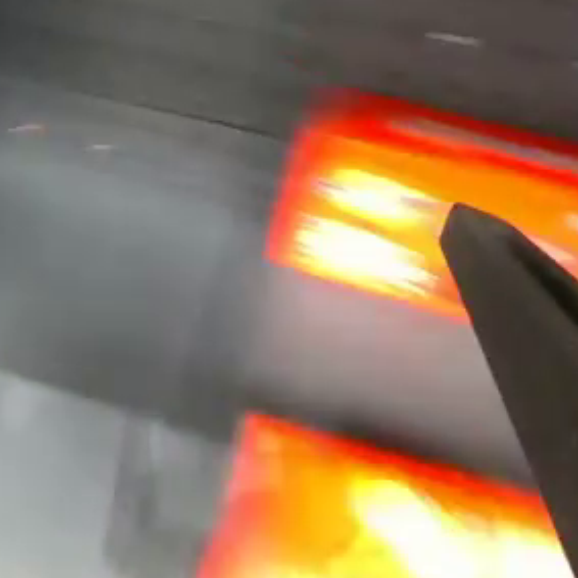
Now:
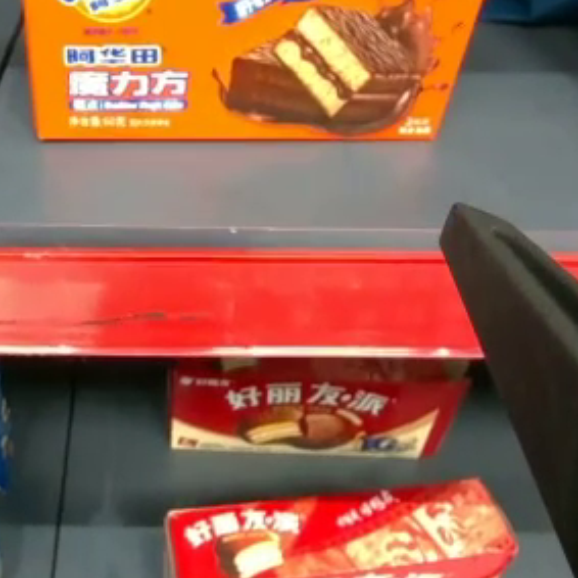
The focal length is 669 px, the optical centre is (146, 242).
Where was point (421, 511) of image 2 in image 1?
out of view
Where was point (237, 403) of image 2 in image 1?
out of view
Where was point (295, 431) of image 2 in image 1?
out of view
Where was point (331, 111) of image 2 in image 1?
out of view
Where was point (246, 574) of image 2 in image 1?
out of view
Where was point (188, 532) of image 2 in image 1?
out of view
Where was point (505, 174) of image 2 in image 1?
out of view
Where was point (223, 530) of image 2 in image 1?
out of view
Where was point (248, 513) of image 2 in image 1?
out of view
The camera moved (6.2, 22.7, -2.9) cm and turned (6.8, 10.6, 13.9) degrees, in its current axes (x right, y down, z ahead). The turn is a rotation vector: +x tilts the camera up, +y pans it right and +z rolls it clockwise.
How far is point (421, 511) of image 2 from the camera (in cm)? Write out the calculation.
Match in image 1: out of view, so can't triangulate
Depth by eye ≈ 46.4 cm
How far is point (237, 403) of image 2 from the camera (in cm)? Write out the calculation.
Match in image 1: out of view, so can't triangulate
Depth by eye ≈ 55.6 cm
